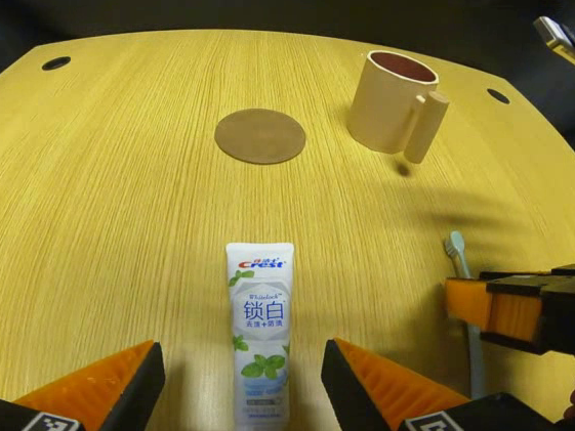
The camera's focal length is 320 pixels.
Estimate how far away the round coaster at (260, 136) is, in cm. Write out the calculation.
Real size ≈ 8.9 cm
Edges: (214, 136), (305, 136)
Size in pixels = 305 − 214 = 91 px
Depth = focal length × real size ÷ size in pixels = 320 × 8.9 ÷ 91 = 31.3 cm
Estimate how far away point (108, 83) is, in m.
0.36
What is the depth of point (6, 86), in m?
0.36
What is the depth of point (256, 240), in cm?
23.2
